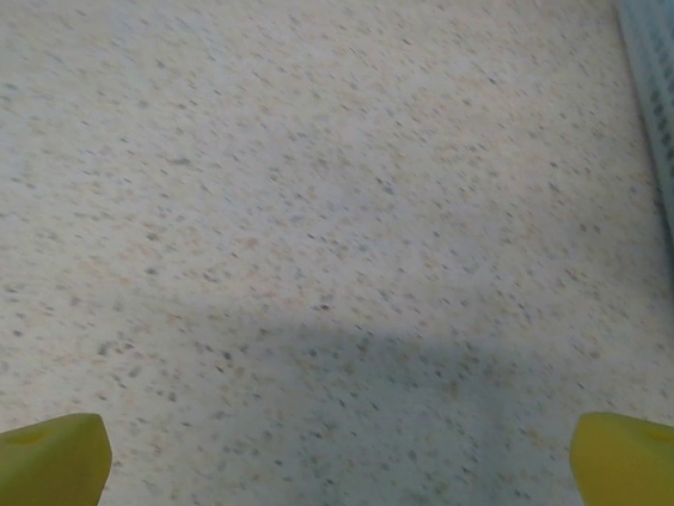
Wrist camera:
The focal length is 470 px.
Say the depth of point <118, 224>. Answer in centimetres. Number only.
20.6

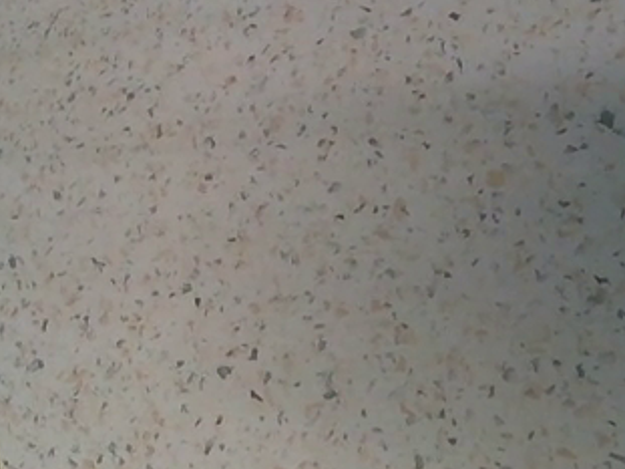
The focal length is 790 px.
Say the depth of point <33, 135>. Answer in centimetres. Number only.
27.0

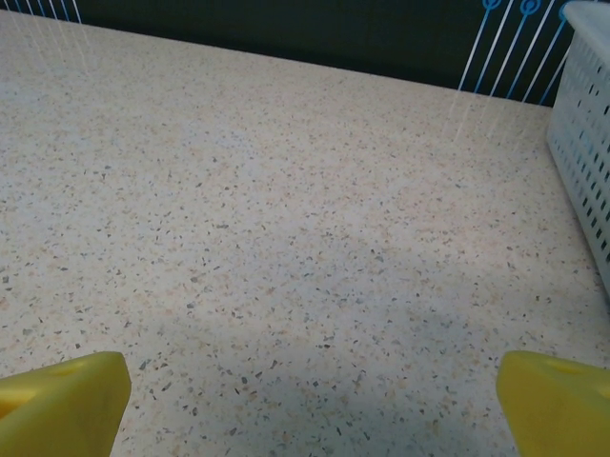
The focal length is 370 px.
Say the depth of point <241, 372>. Answer in centimetres. Number only.
17.4

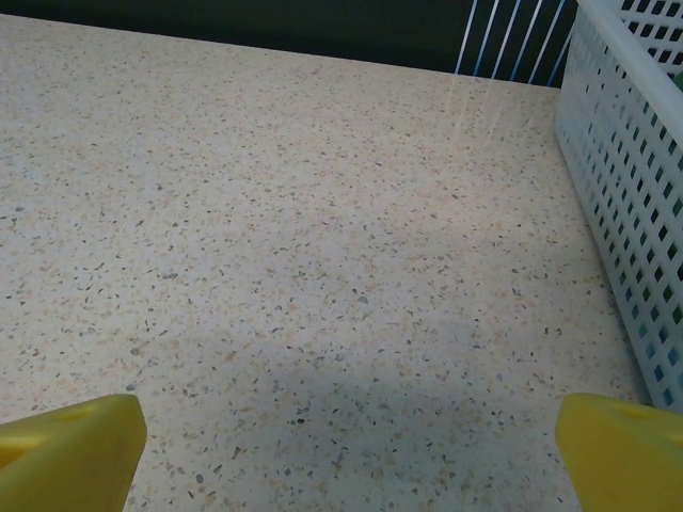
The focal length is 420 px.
Say the depth of point <94, 213>. Answer in centimetres. Number only.
24.3

